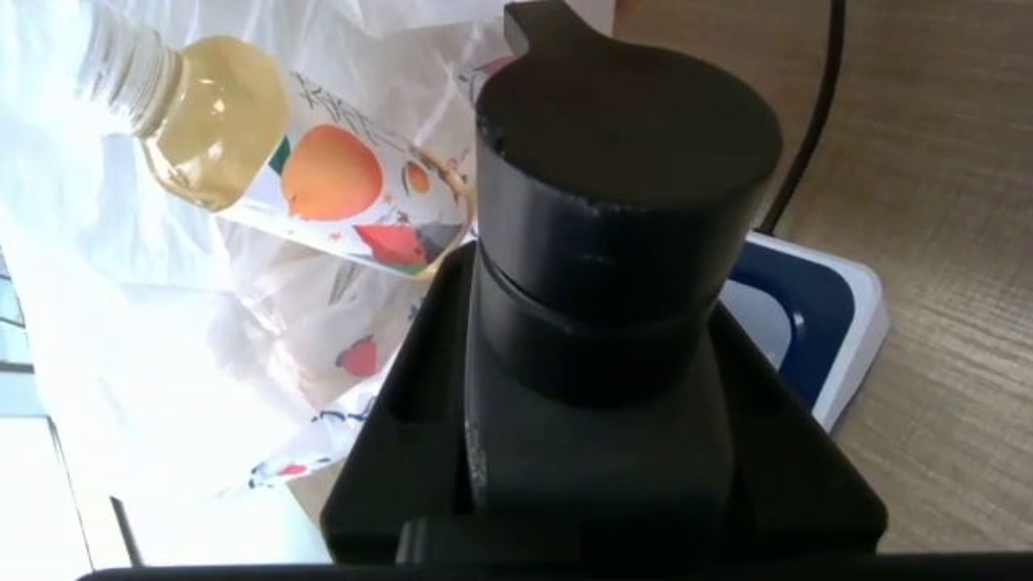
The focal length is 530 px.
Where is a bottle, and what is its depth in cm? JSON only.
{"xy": [263, 150], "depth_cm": 19.6}
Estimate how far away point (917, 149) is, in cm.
18.6
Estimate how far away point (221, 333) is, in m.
0.303
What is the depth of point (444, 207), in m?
0.263
